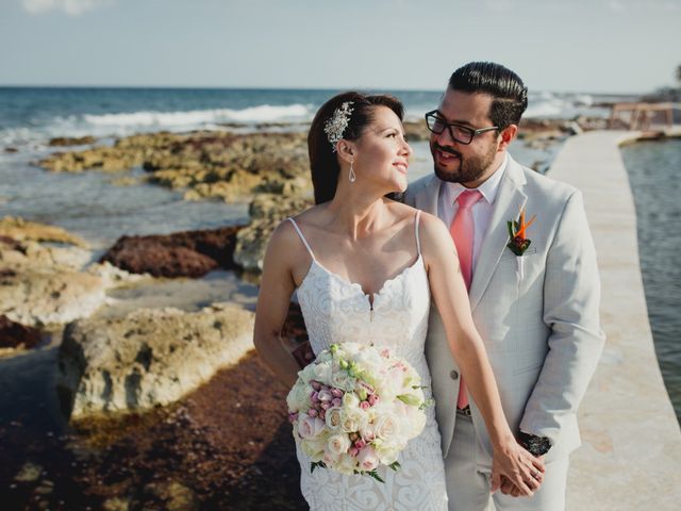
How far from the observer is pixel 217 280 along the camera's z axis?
997 centimetres

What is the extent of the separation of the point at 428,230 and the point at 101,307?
6807 mm

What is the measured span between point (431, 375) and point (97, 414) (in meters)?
4.06

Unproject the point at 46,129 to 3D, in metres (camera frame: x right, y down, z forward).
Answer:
(-21.73, -9.31, 46.25)

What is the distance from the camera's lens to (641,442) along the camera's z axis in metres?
4.13

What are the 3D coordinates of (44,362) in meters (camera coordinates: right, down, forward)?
(-3.33, 1.20, 7.04)

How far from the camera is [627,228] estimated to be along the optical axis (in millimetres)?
9219

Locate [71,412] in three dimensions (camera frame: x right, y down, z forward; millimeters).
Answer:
(-2506, 1464, 5840)

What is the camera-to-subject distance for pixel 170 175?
21.2m

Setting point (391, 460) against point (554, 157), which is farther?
point (554, 157)

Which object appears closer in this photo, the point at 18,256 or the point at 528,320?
the point at 528,320

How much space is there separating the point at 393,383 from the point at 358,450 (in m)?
0.27

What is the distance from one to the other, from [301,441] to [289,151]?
24769 mm

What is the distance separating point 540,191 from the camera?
274 centimetres

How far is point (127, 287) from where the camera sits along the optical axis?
376 inches

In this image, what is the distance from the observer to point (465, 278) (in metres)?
2.82

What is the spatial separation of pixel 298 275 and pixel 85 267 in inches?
349

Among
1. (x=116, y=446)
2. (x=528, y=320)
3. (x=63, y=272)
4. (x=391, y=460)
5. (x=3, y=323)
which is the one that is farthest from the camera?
(x=63, y=272)

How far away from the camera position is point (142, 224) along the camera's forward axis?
14523 millimetres

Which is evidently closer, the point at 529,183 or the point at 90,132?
the point at 529,183

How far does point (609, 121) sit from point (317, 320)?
3415cm

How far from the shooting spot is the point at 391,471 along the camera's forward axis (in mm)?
2666

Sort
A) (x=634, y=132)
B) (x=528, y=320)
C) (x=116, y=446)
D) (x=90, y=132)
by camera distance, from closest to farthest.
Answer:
(x=528, y=320) < (x=116, y=446) < (x=634, y=132) < (x=90, y=132)
